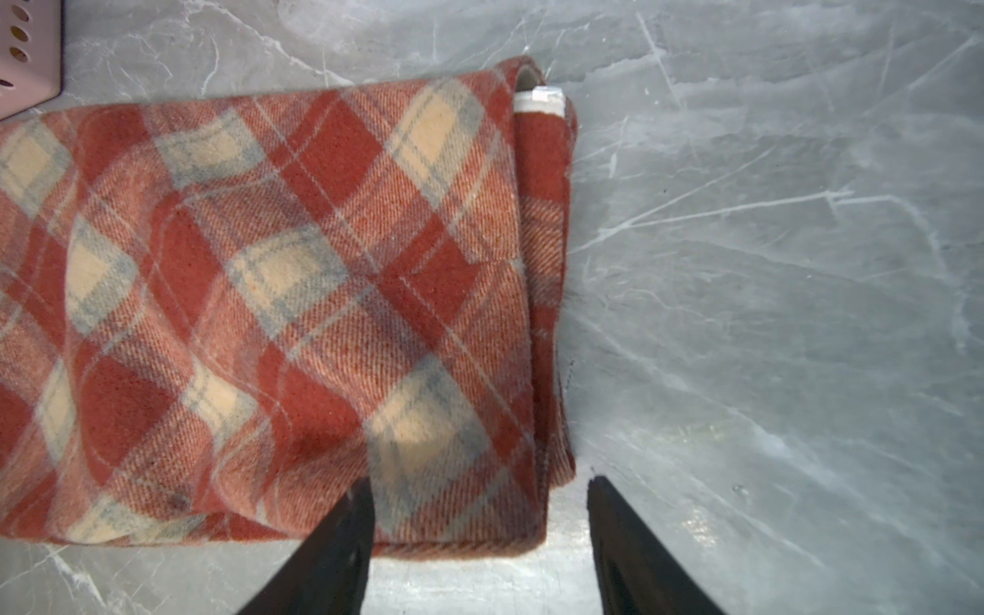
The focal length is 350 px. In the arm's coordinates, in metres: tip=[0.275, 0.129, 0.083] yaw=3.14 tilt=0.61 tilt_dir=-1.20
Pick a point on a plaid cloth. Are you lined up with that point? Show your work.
Plaid cloth: pixel (282, 274)
Going straight down, the gripper lands at: (497, 457)
Offset right in the image ≈ -0.095 m
Offset up in the image ≈ 0.066 m
Image right, in the arm's axes = (cos(yaw), sin(yaw)) = (cos(3.14), sin(3.14)) = (-1.000, 0.002)
Image up, in the arm's axes = (-sin(yaw), cos(yaw)) = (-0.002, -1.000)
Move = offset right * image right + offset up * image up = -0.095 * (-1.000, 0.002) + 0.066 * (-0.002, -1.000) = (0.095, -0.066) m
New position = tip + move = (0.275, 0.129) + (0.095, -0.066) = (0.370, 0.063) m
Distance to move = sqrt(0.095^2 + (-0.066)^2) = 0.116 m
Lined up (within 0.02 m)? 0.116 >= 0.02, so no
